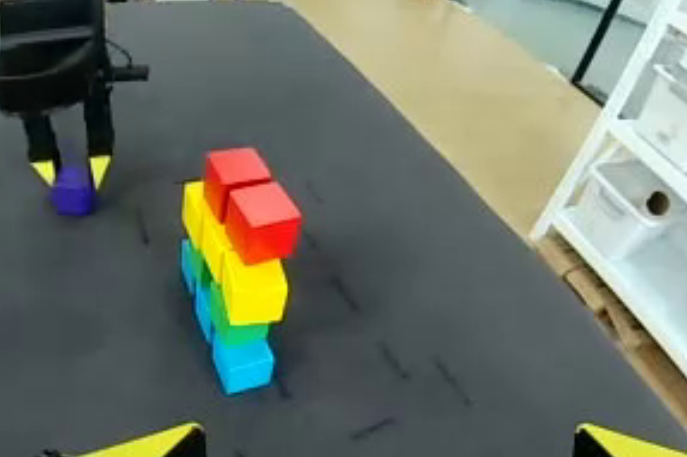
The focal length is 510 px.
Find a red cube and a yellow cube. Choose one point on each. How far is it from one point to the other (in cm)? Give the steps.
Red cube: pixel (262, 214), depth ~ 25.4 cm
Yellow cube: pixel (252, 285), depth ~ 26.4 cm
Difference in the image plane ~ 3.9 cm
Depth difference = 26.4 - 25.4 = 1.0 cm
Straight-line distance = sqrt(difference in the image plane**2 + depth difference**2) = sqrt(3.9**2 + 1.0**2) = 4.0 cm
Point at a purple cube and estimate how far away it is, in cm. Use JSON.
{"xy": [70, 190], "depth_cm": 33.4}
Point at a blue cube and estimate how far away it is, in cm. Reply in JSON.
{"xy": [245, 367], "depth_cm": 29.0}
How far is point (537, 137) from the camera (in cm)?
247.7
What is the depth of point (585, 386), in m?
0.402
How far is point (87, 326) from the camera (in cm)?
29.2
